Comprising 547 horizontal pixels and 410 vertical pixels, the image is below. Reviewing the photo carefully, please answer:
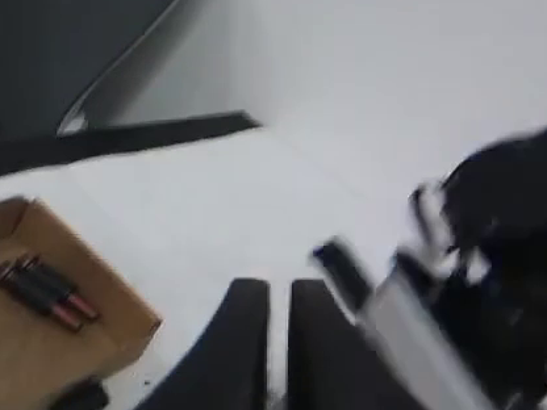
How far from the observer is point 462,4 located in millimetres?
775

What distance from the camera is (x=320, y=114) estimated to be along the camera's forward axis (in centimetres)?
91.2

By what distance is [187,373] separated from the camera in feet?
0.280

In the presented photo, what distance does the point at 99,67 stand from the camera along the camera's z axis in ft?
2.996

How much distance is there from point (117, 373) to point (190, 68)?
0.643m

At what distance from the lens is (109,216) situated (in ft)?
1.999

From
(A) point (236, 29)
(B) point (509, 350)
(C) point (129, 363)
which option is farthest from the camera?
(A) point (236, 29)

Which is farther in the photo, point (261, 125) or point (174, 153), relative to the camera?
point (261, 125)

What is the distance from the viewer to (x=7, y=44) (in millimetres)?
989

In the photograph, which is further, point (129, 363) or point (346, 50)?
point (346, 50)

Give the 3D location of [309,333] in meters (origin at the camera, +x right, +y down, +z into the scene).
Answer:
(0.005, 0.019, 0.097)

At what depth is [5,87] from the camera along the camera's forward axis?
99.2cm

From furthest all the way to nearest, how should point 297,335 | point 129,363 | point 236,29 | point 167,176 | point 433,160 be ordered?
point 236,29
point 433,160
point 167,176
point 129,363
point 297,335

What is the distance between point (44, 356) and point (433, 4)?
1.987ft

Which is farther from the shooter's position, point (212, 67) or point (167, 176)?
point (212, 67)

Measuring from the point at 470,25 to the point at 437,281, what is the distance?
617 millimetres

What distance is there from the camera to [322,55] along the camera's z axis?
0.888m

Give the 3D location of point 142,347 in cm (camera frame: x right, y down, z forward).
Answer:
(-9.3, 10.1, 47.3)

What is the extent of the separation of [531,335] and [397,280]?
3.01 inches

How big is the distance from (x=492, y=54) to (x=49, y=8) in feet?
2.082

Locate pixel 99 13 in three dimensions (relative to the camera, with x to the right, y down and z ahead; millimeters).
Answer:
(-251, -275, 918)

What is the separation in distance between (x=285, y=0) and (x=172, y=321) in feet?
1.755

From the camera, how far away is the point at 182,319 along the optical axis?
541mm
